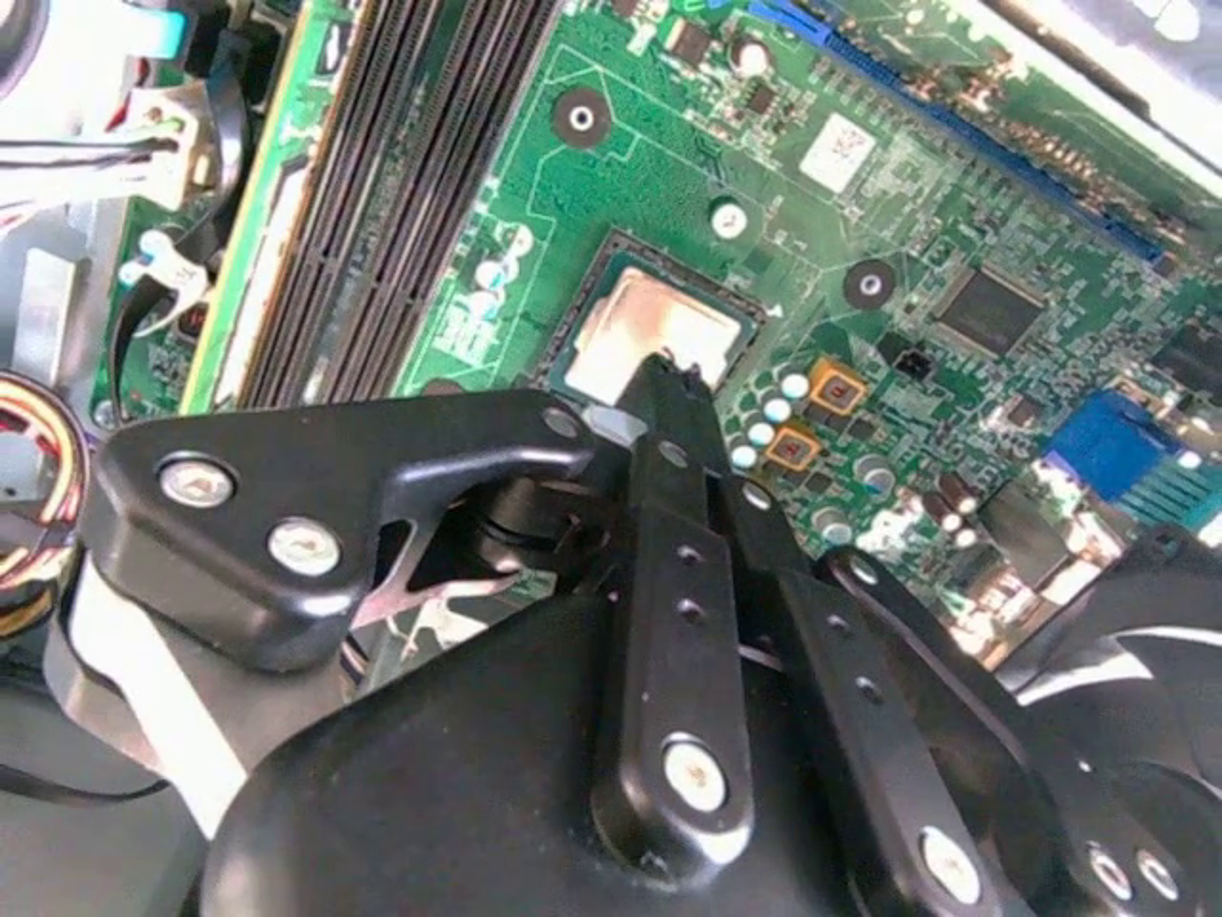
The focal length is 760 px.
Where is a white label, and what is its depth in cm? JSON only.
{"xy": [842, 148], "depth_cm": 16.0}
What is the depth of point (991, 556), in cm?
21.2
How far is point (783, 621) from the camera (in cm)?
9.5
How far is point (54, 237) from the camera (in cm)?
18.0
